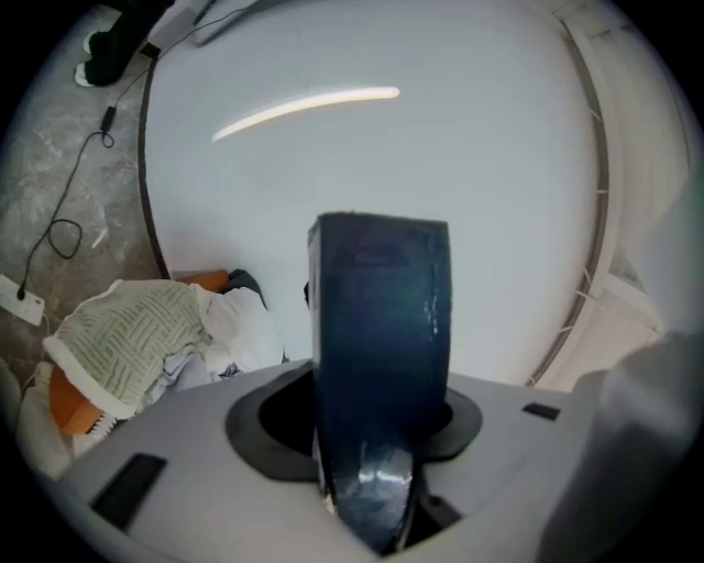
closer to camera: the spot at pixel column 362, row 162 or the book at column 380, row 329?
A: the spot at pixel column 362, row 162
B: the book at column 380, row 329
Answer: B: the book at column 380, row 329
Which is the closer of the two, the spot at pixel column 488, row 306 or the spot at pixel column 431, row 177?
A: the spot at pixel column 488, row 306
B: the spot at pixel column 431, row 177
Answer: B: the spot at pixel column 431, row 177
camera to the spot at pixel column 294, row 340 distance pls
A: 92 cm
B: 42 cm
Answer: B: 42 cm
